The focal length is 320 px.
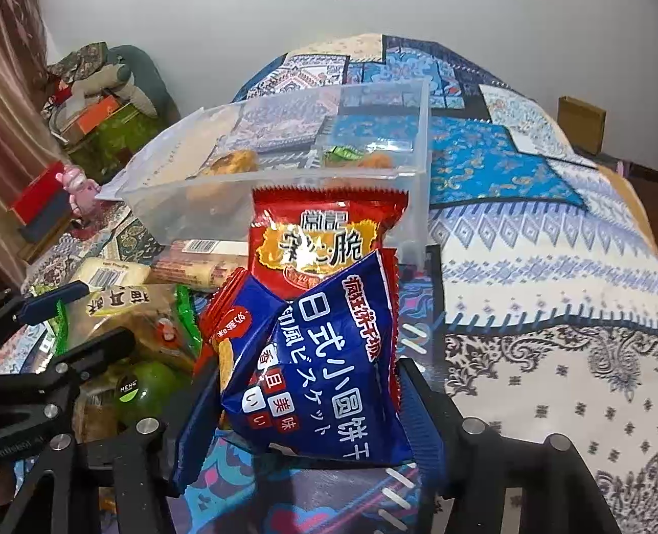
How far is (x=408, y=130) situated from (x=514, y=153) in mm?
121

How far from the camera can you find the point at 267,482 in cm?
12.1

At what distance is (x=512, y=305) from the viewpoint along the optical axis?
0.165 metres

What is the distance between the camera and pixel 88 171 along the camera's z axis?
1304 mm

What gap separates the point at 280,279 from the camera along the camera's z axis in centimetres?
16.0

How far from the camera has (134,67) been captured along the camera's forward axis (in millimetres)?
1179

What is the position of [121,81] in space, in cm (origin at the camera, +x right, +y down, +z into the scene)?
(-102.9, -98.2, 115.7)

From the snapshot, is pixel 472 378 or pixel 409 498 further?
pixel 472 378

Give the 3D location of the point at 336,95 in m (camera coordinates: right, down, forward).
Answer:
(0.010, -0.166, 0.275)

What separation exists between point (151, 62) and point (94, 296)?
1745 mm

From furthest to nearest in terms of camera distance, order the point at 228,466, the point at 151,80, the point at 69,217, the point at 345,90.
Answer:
1. the point at 151,80
2. the point at 69,217
3. the point at 345,90
4. the point at 228,466

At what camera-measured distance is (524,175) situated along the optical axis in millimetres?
243

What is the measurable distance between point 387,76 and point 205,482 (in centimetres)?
57.3

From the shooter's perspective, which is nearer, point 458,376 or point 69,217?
point 458,376

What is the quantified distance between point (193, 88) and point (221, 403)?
69.55 inches

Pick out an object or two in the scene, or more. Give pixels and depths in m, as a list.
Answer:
- blue biscuit packet (317, 372): 0.099 m
- red packet (321, 234): 0.164 m
- patterned cloth (547, 274): 0.171 m

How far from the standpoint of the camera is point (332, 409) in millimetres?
101

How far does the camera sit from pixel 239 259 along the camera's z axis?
20.5 cm
